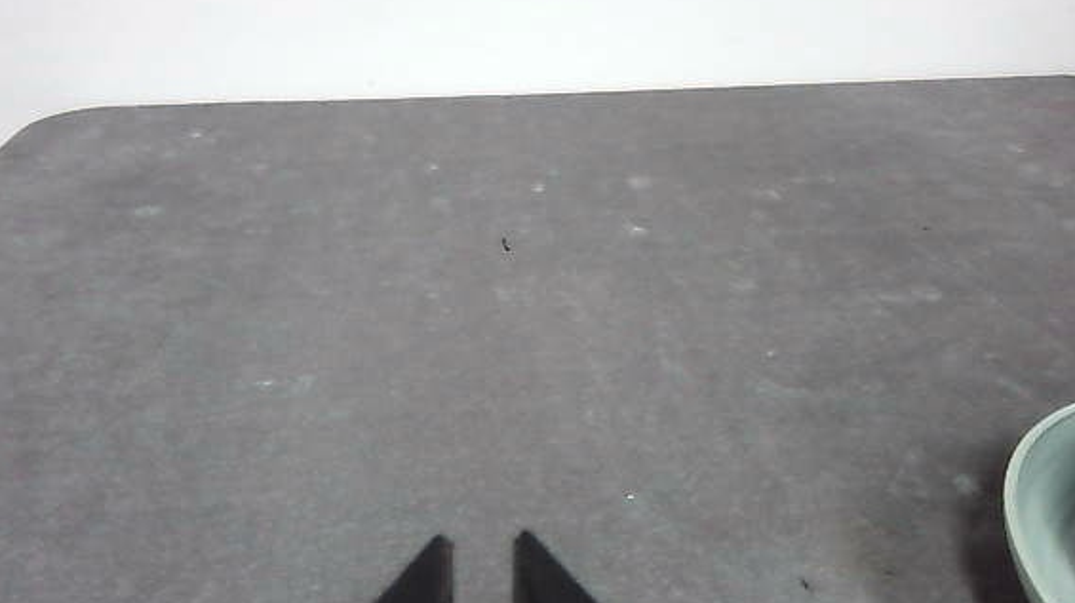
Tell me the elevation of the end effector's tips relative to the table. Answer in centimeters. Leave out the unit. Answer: 11.6
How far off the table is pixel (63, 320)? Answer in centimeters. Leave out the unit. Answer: 0.0
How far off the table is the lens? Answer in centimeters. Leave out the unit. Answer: 20.8
